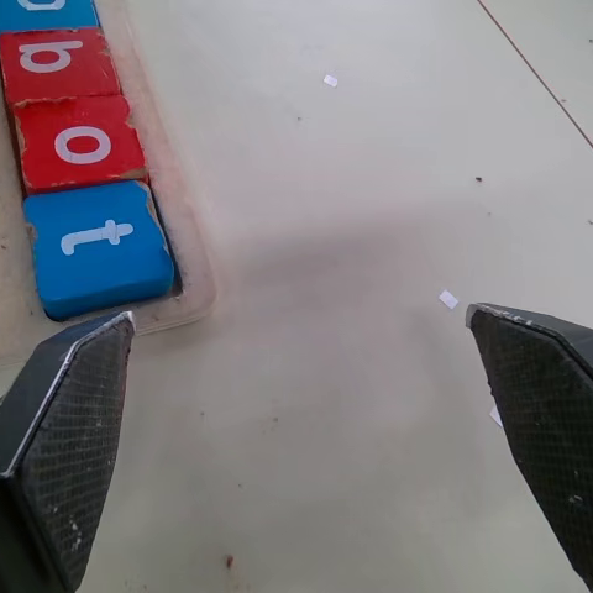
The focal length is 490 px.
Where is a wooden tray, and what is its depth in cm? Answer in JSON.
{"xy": [1, 318], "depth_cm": 11.0}
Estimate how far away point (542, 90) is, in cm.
18.8
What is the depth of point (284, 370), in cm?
11.8
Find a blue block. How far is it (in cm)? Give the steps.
Location: (100, 247)
Edge pixels: (33, 260), (161, 230)
Size in the image = √((161 − 33)² + (260 − 230)²) = 131 px
True size ≈ 3.1 cm
Depth = focal length × true size ÷ size in the image = 490 × 3.1 ÷ 131 = 11.6 cm
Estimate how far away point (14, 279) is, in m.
0.114
